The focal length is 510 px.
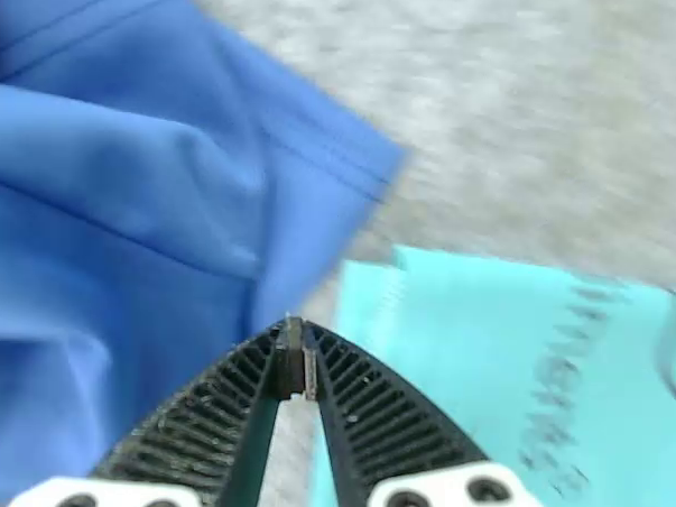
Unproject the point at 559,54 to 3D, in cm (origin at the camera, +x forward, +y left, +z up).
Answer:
(15.5, -6.7, 6.0)

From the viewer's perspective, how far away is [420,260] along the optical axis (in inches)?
6.60

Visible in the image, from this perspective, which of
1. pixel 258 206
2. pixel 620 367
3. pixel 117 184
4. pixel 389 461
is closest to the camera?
pixel 389 461

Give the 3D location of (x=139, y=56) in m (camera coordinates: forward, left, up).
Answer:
(0.136, 0.053, 0.053)

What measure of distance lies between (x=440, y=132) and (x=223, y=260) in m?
0.076

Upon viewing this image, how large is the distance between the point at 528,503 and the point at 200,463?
49mm

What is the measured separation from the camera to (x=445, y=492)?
7.3cm

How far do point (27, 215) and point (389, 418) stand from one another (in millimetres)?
86

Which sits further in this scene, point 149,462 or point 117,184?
point 117,184

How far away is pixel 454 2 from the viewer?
15.0 centimetres

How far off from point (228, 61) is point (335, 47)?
0.104 ft

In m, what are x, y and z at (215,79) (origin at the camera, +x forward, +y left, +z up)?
(0.143, 0.034, 0.049)

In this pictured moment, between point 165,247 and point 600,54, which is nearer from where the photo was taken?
point 165,247

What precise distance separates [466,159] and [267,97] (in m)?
0.064

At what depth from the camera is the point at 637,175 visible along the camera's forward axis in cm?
16.6

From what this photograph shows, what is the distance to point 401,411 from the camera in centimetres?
9.3

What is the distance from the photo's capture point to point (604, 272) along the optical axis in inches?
6.79

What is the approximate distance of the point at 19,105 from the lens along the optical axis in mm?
106

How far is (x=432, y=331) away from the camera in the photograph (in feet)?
0.570

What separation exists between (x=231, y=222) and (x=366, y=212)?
1.65 inches

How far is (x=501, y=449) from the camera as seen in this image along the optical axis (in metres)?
0.186

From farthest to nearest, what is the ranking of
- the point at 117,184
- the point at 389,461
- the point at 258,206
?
the point at 258,206 → the point at 117,184 → the point at 389,461
